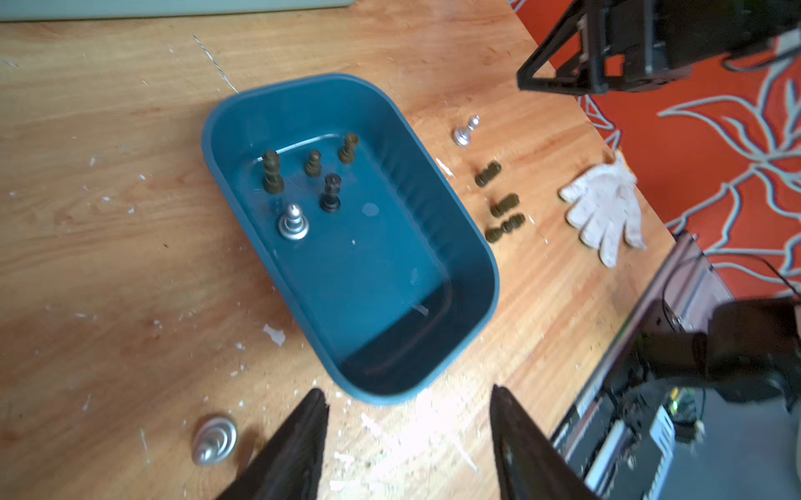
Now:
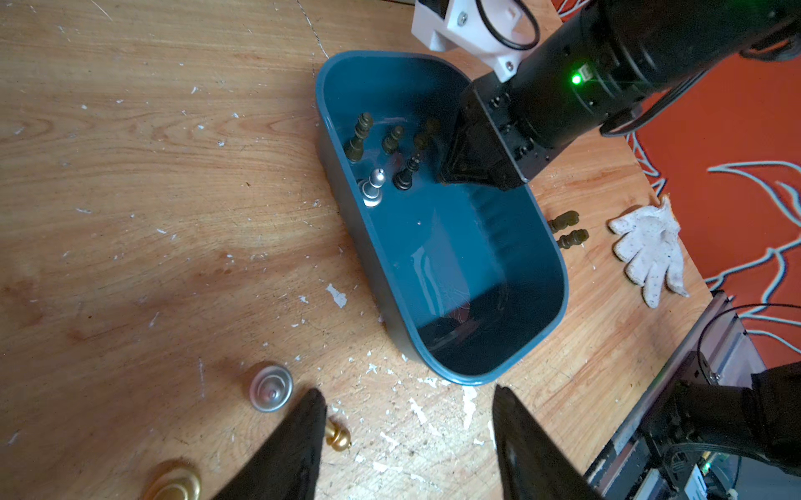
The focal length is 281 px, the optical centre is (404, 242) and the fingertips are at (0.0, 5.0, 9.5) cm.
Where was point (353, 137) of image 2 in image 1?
[266, 175]
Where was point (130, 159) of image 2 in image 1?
[35, 250]
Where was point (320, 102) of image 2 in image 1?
[208, 158]
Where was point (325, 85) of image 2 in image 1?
[213, 137]
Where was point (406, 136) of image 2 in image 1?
[327, 156]
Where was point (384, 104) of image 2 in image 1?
[299, 129]
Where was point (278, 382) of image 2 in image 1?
[220, 434]
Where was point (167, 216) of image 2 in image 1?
[84, 299]
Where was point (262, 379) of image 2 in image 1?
[204, 433]
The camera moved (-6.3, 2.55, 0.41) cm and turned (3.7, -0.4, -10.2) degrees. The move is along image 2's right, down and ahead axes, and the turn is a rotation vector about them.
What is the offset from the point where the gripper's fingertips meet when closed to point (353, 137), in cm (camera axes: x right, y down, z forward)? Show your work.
In image 1: (266, 175)
Lens distortion: small
Corrected for the turn = (266, 175) rotated by (-3.7, 0.4, 10.2) degrees = (283, 171)
Disparity in x = 283 - 353 = -70 px
Pixels from centre = 283 - 404 = -121 px
Depth = (focal length * move right - pixels from centre * move ahead) / disparity = (281 * (-6.3) - (-121) * 0.41) / (-70) = (-1770.3 - (-49.61)) / (-70) = -1720.69 / (-70) = 24.6 cm
Right of the camera ~ -4.5 cm
Down from the camera ~ -8.6 cm
From the fingertips = (right, down, depth) - fingertips = (-4.5, -8.6, 24.6) - (0.0, 5.0, 9.5) = (-4.5, -13.6, 15.1) cm
Between the fingers? no
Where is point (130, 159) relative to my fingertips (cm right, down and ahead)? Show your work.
In image 1: (35, 250)
Lens distortion: small
Corrected for the turn = (35, 250) rotated by (-3.7, 0.4, 10.2) degrees = (44, 203)
Disparity in x = 44 - 130 = -86 px
Pixels from centre = 44 - 404 = -360 px
Depth = (focal length * move right - pixels from centre * move ahead) / disparity = (281 * (-6.3) - (-360) * 0.41) / (-86) = (-1770.3 - (-147.6)) / (-86) = -1622.7 / (-86) = 18.9 cm
Right of the camera ~ -18.5 cm
Down from the camera ~ -5.2 cm
From the fingertips = (right, down, depth) - fingertips = (-18.5, -5.2, 18.9) - (0.0, 5.0, 9.5) = (-18.5, -10.2, 9.4) cm
Between the fingers? no
